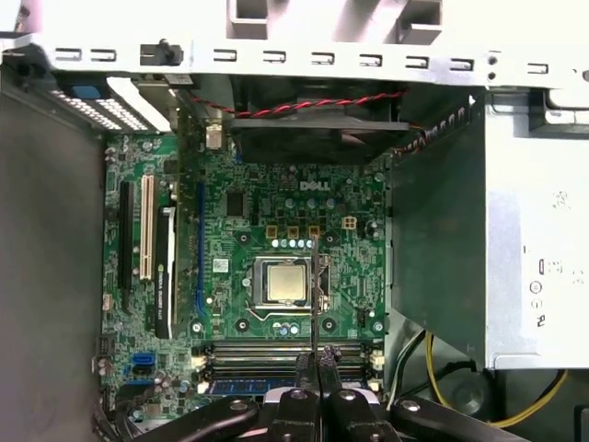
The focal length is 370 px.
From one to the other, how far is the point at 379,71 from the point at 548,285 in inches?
5.41

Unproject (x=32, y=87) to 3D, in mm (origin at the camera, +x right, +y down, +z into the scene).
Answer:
(-154, -82, 214)

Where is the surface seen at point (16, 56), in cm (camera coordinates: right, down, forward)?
(-13.3, -8.1, 17.4)

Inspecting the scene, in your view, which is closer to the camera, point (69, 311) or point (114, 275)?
point (69, 311)

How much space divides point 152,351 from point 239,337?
7.5 centimetres

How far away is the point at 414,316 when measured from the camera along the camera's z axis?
0.914 feet

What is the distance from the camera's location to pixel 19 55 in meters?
0.173

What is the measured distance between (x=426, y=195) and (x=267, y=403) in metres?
0.195

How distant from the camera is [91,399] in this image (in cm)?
29.5

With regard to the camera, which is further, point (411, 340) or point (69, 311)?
point (411, 340)

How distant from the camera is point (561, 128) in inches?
7.14

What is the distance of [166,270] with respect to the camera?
0.802 ft

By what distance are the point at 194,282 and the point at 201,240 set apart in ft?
0.120

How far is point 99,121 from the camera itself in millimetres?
279

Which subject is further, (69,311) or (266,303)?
(266,303)

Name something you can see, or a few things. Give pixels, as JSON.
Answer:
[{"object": "ram", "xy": [315, 295]}]

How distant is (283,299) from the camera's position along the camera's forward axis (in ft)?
1.028

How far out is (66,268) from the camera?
0.859 ft
